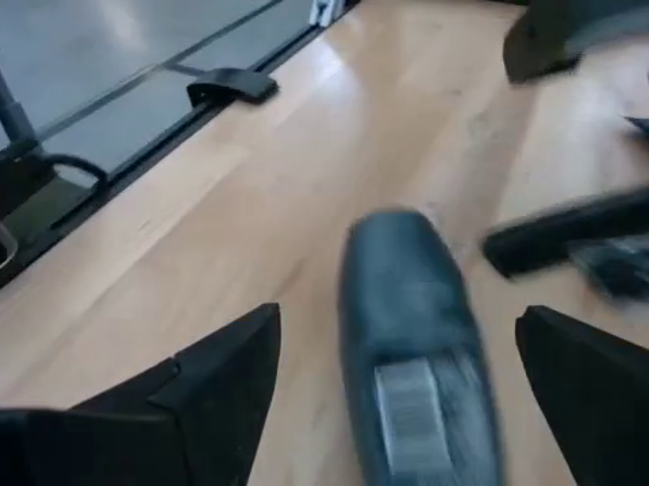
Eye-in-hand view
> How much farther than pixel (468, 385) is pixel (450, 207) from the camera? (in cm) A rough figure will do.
10 cm.
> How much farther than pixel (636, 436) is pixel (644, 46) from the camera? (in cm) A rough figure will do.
26 cm.
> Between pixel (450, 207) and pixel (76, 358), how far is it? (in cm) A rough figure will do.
18 cm.
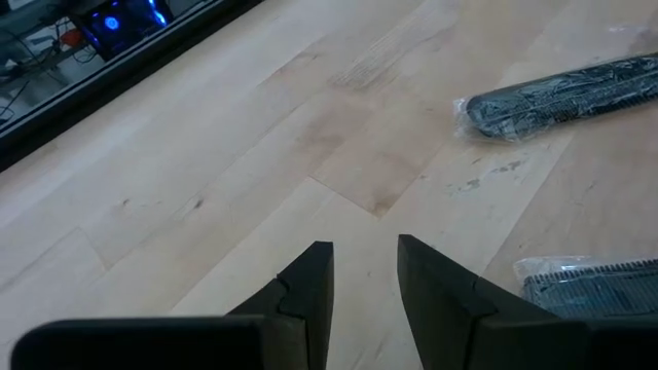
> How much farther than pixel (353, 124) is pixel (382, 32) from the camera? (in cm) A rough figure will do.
6 cm.
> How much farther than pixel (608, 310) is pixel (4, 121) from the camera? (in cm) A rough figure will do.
15 cm.
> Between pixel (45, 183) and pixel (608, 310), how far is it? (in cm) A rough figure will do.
31 cm.
